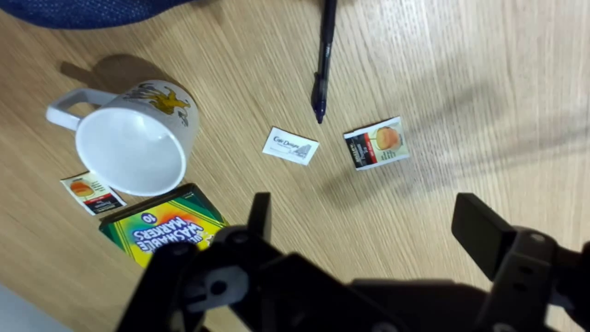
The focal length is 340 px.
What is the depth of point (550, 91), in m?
0.35
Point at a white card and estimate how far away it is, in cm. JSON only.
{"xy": [290, 145], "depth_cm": 39.8}
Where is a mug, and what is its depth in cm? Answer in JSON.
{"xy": [132, 147], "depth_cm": 35.7}
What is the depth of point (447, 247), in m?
0.49
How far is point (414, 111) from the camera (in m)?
0.37
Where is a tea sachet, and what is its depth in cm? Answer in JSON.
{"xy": [376, 144], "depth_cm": 39.2}
